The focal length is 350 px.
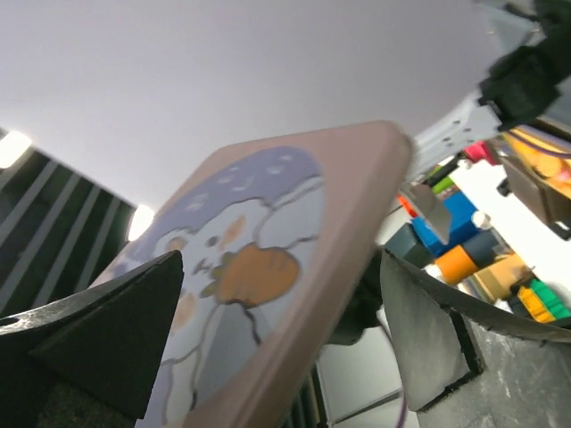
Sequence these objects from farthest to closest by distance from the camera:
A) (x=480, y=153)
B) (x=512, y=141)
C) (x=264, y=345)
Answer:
(x=480, y=153) → (x=512, y=141) → (x=264, y=345)

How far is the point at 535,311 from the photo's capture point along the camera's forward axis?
5.416ft

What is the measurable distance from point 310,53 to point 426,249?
194.8 centimetres

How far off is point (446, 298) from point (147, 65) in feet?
2.314

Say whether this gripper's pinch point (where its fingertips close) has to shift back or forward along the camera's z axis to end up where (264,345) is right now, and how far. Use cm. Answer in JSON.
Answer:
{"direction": "back", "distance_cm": 3.6}

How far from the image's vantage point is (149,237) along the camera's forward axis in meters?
0.247

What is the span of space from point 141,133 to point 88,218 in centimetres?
179.7

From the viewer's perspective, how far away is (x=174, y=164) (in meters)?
0.775

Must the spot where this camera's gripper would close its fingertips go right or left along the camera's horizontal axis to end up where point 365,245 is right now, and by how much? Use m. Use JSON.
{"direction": "right", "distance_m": 0.032}

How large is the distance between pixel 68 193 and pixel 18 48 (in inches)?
71.43

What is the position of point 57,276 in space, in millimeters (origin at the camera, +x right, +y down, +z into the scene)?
(-1253, 346, 1853)

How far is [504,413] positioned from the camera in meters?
0.064

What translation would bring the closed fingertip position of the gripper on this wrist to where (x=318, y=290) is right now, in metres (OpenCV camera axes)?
(0.014, 0.008, -0.032)

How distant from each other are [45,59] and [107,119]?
136mm

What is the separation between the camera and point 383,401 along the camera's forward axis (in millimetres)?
2110

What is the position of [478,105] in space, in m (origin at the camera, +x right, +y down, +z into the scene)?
(0.252, -0.144, 0.470)

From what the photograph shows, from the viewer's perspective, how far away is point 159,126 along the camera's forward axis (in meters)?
0.719

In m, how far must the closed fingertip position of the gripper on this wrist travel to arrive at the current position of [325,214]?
0.027

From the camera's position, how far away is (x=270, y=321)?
0.119 m

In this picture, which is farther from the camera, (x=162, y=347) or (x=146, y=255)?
(x=146, y=255)

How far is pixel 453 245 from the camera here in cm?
227.8

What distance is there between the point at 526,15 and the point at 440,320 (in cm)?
65.5

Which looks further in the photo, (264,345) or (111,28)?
(111,28)

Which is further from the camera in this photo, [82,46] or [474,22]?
[474,22]

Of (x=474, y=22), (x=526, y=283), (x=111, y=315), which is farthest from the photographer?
(x=526, y=283)

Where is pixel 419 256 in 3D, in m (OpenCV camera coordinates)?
(0.874, 0.303, 2.395)

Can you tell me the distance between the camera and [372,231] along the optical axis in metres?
0.131
